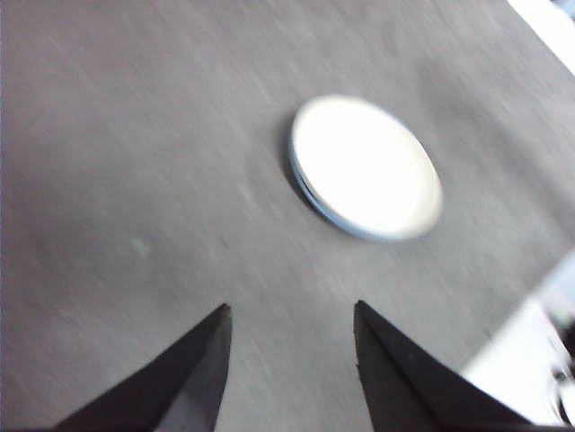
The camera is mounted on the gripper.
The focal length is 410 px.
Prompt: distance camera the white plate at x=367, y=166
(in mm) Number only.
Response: 532

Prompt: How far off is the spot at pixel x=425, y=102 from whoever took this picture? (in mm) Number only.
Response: 641

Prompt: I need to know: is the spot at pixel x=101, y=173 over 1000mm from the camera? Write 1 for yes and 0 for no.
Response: 0

